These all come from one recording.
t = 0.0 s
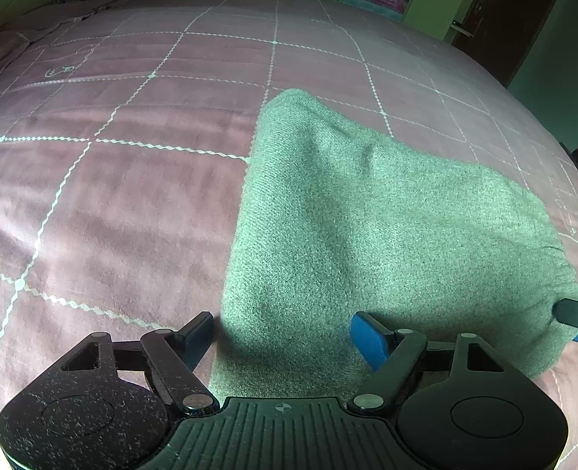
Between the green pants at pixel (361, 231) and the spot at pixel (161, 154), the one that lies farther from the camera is the spot at pixel (161, 154).
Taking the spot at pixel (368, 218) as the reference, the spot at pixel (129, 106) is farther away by 6.2 cm.
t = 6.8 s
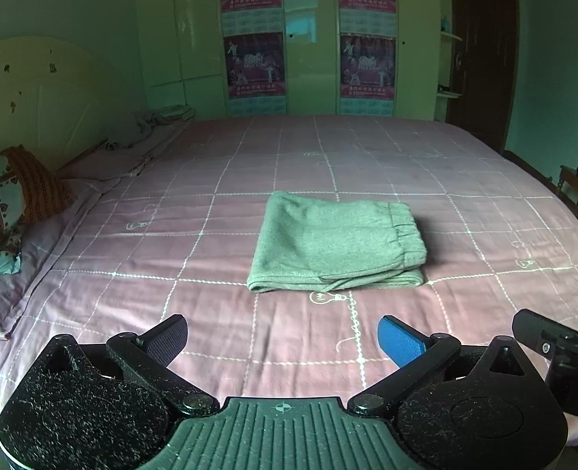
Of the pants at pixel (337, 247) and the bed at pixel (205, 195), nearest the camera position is the pants.
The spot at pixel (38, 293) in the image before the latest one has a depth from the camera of 13.1 cm.
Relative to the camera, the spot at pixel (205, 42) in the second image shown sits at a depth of 154.5 cm.
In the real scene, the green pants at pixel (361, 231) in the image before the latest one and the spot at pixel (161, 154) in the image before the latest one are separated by 17.1 cm, point to point.
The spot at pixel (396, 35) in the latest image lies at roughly 151.8 cm from the camera.
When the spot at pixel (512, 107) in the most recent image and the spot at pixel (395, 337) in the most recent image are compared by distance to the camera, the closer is the spot at pixel (395, 337) in the most recent image.
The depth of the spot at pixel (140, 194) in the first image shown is 19.3 cm.
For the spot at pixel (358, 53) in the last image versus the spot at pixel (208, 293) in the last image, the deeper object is the spot at pixel (358, 53) in the last image.
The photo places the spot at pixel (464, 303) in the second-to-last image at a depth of 16.6 cm.
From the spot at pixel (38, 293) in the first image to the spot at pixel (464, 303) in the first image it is 28.3 cm.
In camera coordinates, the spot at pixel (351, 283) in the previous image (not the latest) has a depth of 16.6 cm.
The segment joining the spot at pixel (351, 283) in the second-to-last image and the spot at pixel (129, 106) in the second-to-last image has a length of 28.1 cm.
